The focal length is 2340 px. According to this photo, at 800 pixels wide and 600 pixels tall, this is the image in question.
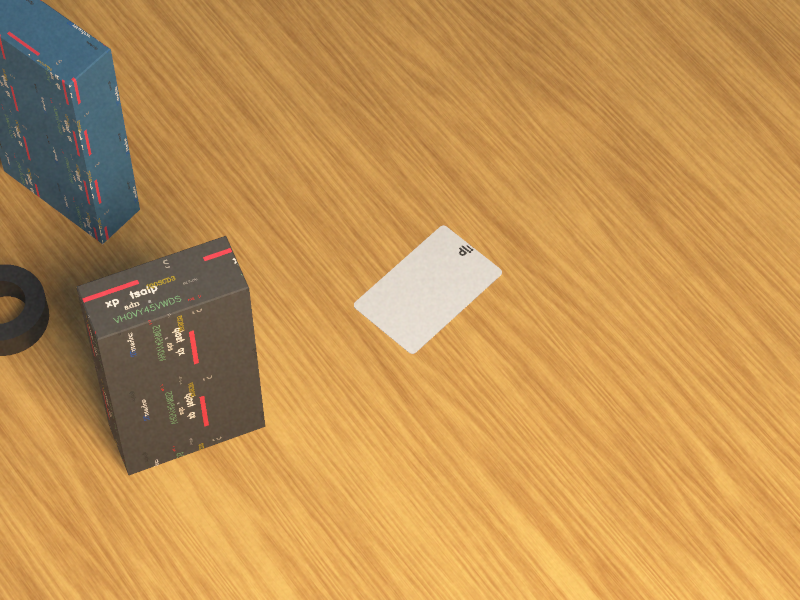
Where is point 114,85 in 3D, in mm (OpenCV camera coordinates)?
(-174, -130, 1421)

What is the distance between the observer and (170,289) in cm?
131.3

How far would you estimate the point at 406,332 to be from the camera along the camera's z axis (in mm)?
1489

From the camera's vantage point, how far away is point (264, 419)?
1.446m

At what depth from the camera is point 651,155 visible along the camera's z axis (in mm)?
1561

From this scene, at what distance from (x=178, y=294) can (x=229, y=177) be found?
0.255 m

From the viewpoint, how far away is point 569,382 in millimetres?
1470

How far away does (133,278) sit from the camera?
131.7 cm

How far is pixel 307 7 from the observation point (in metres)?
1.628

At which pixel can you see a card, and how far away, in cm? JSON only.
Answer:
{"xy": [427, 289], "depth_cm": 150.6}

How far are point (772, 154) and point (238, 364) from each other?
0.412m

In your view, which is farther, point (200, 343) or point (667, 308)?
point (667, 308)

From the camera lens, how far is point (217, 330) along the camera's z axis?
1.338m

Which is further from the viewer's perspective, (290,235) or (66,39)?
(290,235)

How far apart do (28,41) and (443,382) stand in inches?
13.08

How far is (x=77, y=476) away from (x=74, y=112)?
0.735 ft

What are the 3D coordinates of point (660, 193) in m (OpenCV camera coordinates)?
(0.172, -0.070, 1.545)

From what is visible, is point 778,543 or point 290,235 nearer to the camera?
point 778,543
